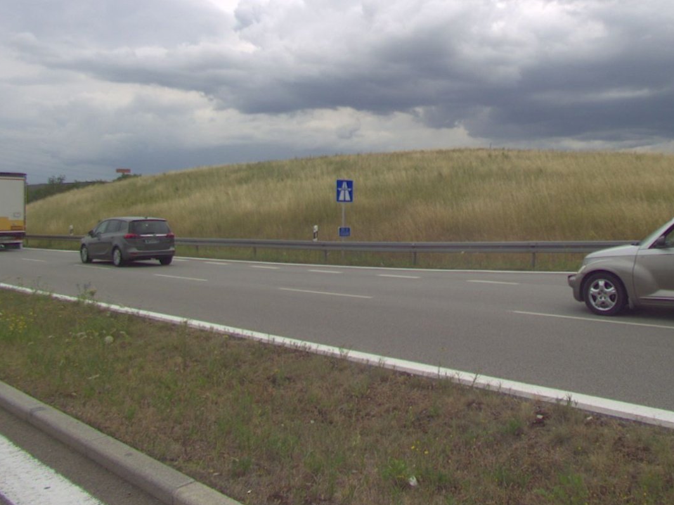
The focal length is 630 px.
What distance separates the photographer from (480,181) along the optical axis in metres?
36.0

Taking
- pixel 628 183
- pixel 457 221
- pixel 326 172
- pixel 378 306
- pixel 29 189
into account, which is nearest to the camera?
pixel 378 306

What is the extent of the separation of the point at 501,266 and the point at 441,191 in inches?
617

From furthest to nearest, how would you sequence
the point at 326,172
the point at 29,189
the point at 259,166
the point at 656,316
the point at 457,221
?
the point at 259,166 → the point at 326,172 → the point at 29,189 → the point at 457,221 → the point at 656,316

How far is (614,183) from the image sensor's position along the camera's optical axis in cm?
2886

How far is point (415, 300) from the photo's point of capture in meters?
11.3

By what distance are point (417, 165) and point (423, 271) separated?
95.9 ft

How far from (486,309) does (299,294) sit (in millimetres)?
4497

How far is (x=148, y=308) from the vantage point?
11.1 meters

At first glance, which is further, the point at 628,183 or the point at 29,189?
the point at 29,189

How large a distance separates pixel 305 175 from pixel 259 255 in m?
26.1

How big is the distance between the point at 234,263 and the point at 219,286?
9.37 m

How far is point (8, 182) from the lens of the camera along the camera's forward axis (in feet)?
113

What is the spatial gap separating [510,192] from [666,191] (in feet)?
22.2

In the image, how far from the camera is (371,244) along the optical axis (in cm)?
2566

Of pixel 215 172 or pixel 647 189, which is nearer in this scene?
pixel 647 189

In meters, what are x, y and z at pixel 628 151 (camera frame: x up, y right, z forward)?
(6.76, 20.27, 41.96)

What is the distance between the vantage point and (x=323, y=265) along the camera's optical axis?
863 inches

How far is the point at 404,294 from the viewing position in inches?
492

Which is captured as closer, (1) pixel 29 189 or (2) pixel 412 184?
(1) pixel 29 189

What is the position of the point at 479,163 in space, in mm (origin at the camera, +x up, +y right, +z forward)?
(6022, 9895, 42812)

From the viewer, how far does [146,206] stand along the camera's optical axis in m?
50.7

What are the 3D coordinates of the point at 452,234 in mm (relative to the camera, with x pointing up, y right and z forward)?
(675, 4610, 24874)
